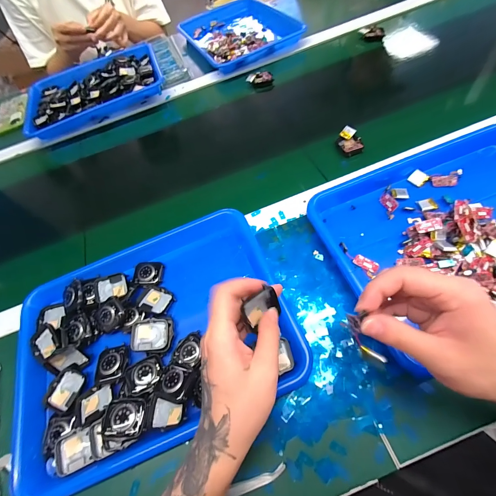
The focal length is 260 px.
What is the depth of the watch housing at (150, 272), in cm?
37.6
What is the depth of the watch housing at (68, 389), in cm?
31.6
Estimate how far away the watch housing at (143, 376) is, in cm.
30.5
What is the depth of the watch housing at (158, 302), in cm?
35.2
